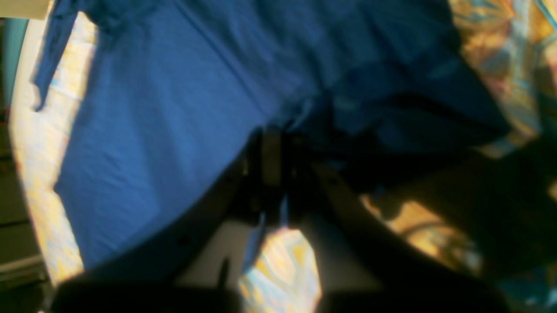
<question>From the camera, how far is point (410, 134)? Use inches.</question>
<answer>5.2 inches</answer>
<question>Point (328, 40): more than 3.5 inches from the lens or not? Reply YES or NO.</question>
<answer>YES</answer>
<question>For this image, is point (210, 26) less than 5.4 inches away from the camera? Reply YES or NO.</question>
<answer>NO</answer>
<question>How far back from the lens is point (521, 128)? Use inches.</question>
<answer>4.6 inches</answer>
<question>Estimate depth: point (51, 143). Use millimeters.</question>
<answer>505 millimeters</answer>
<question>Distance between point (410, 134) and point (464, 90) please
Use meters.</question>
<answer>0.036 meters</answer>
